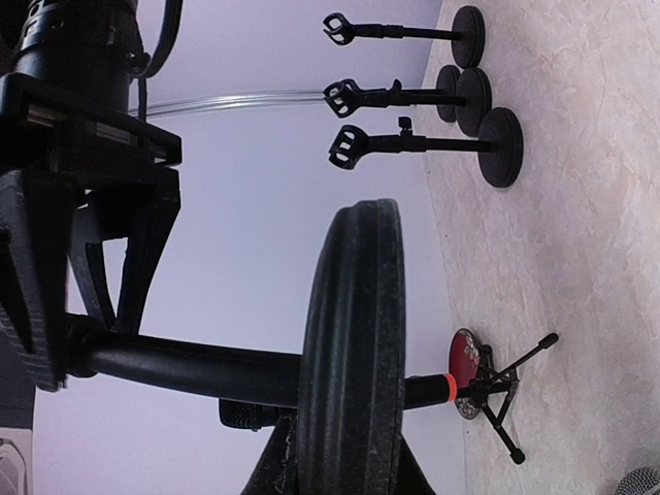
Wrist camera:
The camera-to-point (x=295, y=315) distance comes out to 0.71 meters.
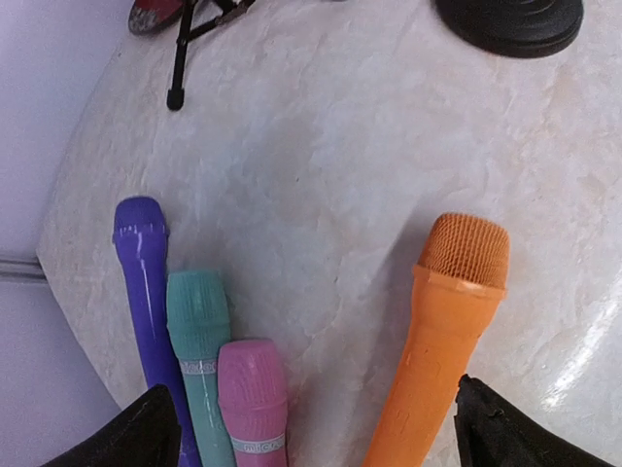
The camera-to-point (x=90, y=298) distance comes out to 0.34 meters.
